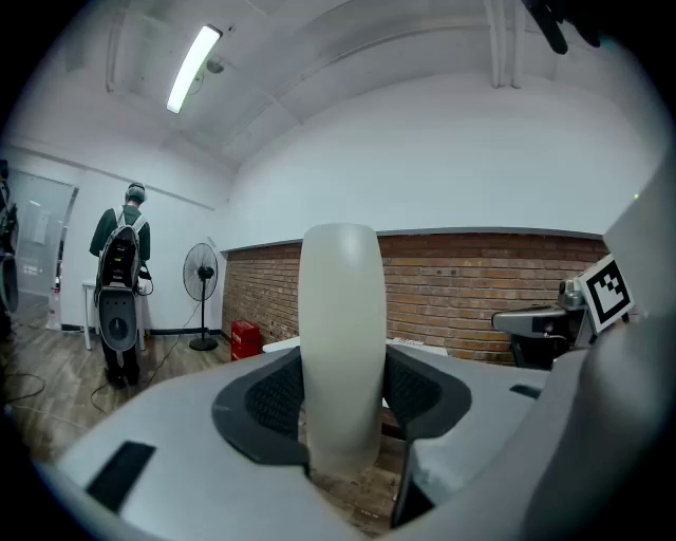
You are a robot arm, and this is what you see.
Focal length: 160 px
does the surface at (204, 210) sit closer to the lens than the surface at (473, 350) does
No
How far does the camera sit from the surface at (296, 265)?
About 1.47 m.
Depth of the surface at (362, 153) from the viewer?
Roughly 1.07 m from the viewpoint.
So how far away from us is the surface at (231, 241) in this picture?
2.07 m, roughly.
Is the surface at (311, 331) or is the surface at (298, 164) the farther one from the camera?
The more distant is the surface at (298, 164).
